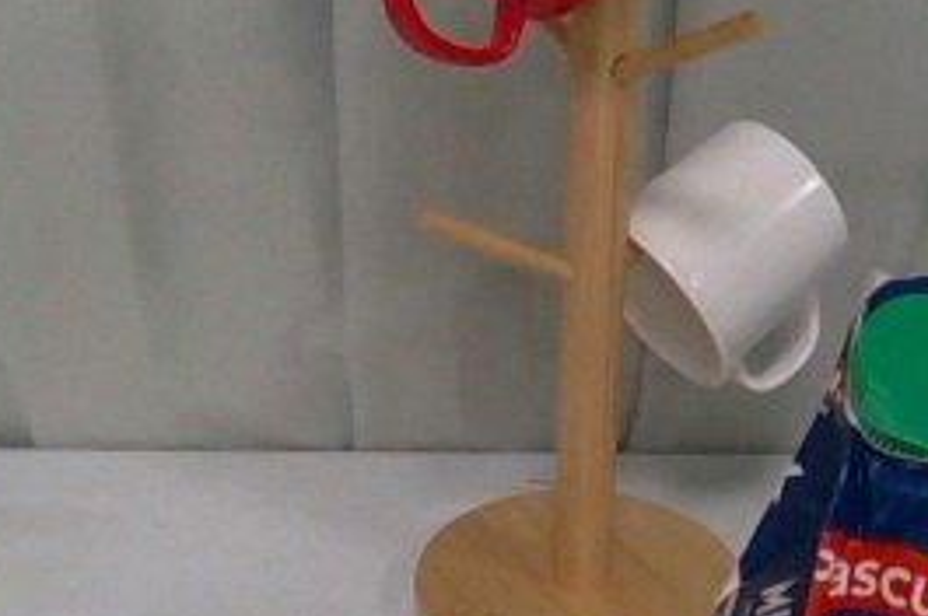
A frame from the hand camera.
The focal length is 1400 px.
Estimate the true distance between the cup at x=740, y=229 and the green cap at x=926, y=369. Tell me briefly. Straight line: 21 centimetres.
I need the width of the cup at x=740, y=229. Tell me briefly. Somewhere near 9 centimetres.
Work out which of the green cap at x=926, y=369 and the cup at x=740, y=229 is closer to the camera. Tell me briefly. Going with the green cap.
